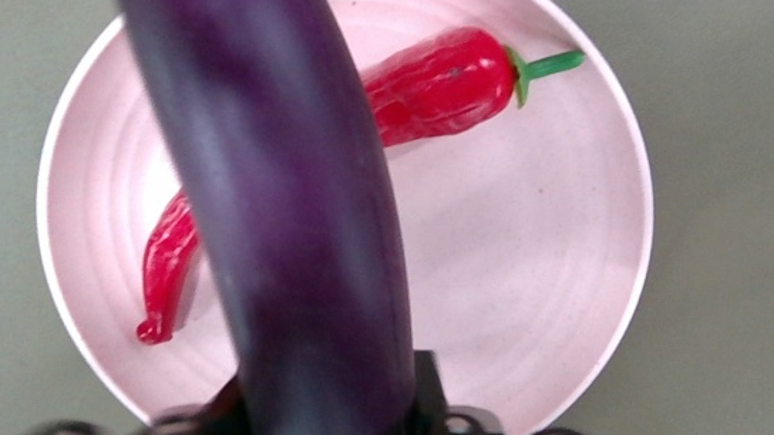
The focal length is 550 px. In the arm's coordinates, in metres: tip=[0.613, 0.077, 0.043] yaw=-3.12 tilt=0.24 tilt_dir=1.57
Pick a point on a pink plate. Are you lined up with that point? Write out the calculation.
Pink plate: at (542, 249)
Spot straight below the gripper: (348, 293)
Gap right in the image ~ 0.070 m
Gap up in the image ~ 0.021 m
Image right, in the arm's axes = (cos(yaw), sin(yaw)) = (cos(-3.12), sin(-3.12)) = (-1.000, -0.022)
Image up, in the arm's axes = (-sin(yaw), cos(yaw)) = (0.022, -1.000)
Move = gap right * image right + gap up * image up = 0.070 * (-1.000, -0.022) + 0.021 * (0.022, -1.000) = (-0.070, -0.023) m
Goal = tip + move = (0.613, 0.077) + (-0.070, -0.023) = (0.543, 0.054) m
Length of the move = sqrt((-0.070)**2 + (-0.023)**2) = 0.074 m
Lined up (within 0.02 m)? 0.074 >= 0.02, so no
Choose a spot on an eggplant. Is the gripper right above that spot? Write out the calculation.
Eggplant: at (273, 222)
Spot straight below the gripper: (348, 293)
Gap right in the image ~ -0.006 m
Gap up in the image ~ 0.070 m
Image right, in the arm's axes = (cos(yaw), sin(yaw)) = (cos(-3.12), sin(-3.12)) = (-1.000, -0.022)
Image up, in the arm's axes = (-sin(yaw), cos(yaw)) = (0.022, -1.000)
Move = gap right * image right + gap up * image up = -0.006 * (-1.000, -0.022) + 0.070 * (0.022, -1.000) = (0.008, -0.070) m
Goal = tip + move = (0.613, 0.077) + (0.008, -0.070) = (0.621, 0.007) m
Length of the move = sqrt(0.008**2 + (-0.070)**2) = 0.070 m
Lined up (within 0.02 m)? 0.070 >= 0.02, so no
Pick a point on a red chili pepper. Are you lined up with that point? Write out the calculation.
Red chili pepper: at (436, 86)
Spot straight below the gripper: (348, 293)
Gap right in the image ~ 0.030 m
Gap up in the image ~ 0.082 m
Image right, in the arm's axes = (cos(yaw), sin(yaw)) = (cos(-3.12), sin(-3.12)) = (-1.000, -0.022)
Image up, in the arm's axes = (-sin(yaw), cos(yaw)) = (0.022, -1.000)
Move = gap right * image right + gap up * image up = 0.030 * (-1.000, -0.022) + 0.082 * (0.022, -1.000) = (-0.028, -0.083) m
Goal = tip + move = (0.613, 0.077) + (-0.028, -0.083) = (0.585, -0.006) m
Length of the move = sqrt((-0.028)**2 + (-0.083)**2) = 0.088 m
Lined up (within 0.02 m)? 0.088 >= 0.02, so no
